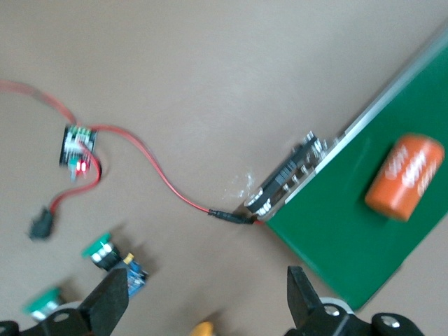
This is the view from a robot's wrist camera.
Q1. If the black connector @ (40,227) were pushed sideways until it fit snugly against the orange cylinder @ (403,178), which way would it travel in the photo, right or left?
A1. right

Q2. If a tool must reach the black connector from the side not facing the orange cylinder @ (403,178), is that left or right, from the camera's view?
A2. left

